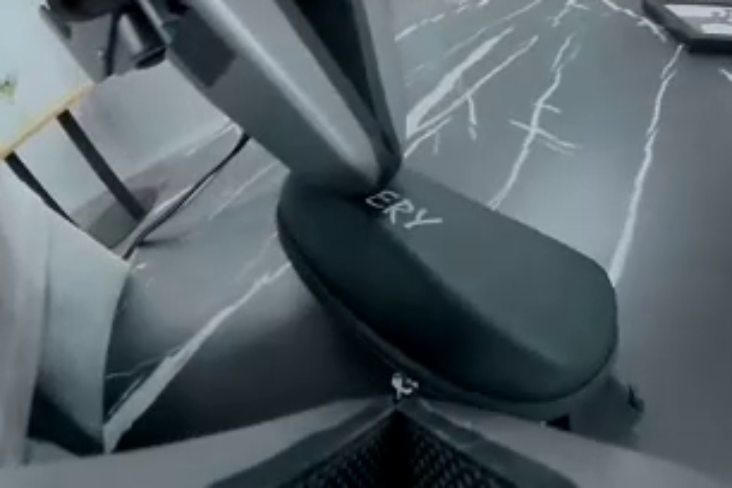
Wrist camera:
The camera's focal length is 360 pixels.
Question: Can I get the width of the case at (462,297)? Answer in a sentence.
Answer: The true width of the case at (462,297) is 2.2 inches.

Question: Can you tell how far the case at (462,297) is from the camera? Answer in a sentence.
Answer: The case at (462,297) is at a depth of 3.6 inches.

